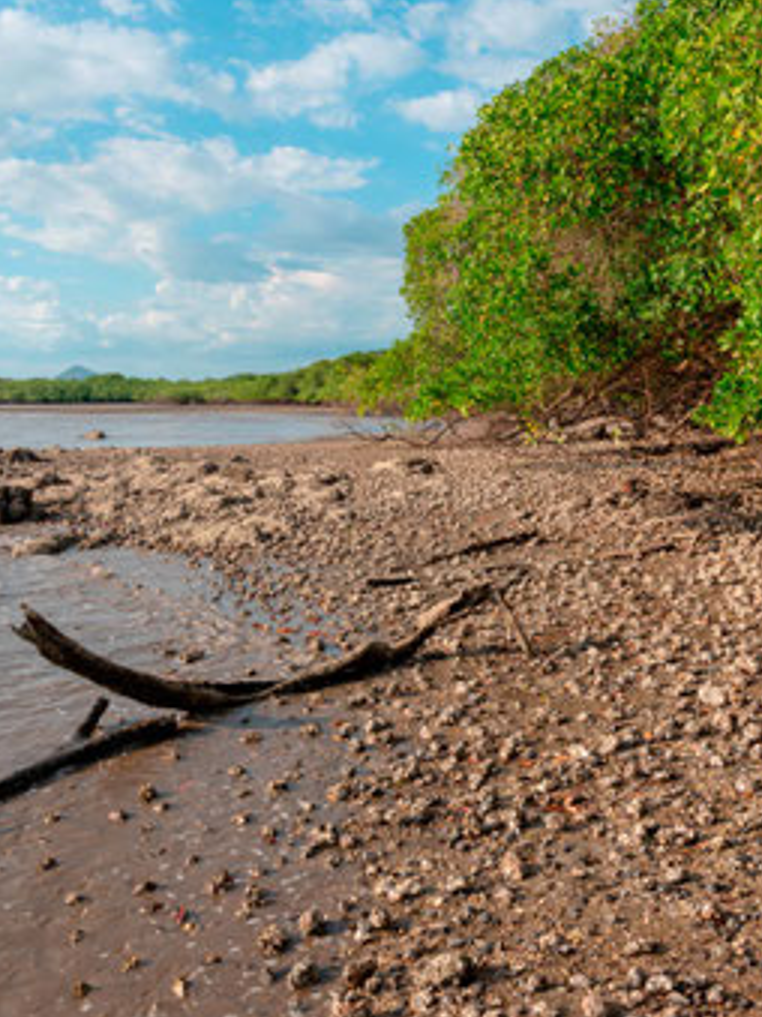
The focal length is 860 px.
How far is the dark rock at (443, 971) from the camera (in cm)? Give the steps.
Edge pixels: (419, 969), (475, 969)
True size ~ 28.4 cm
Size in pixels = 475 - 419 = 56 px
Depth = focal length * true size / size in pixels = 860 * 28.4 / 56 = 436.1 cm
